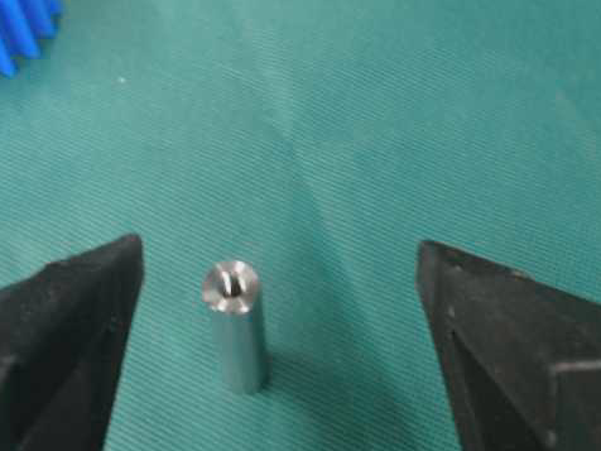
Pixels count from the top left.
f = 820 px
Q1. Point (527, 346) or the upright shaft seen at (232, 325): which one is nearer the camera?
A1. Point (527, 346) is closer.

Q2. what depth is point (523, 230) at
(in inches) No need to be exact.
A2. Approximately 9 in.

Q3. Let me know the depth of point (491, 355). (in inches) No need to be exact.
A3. About 5 in from the camera.

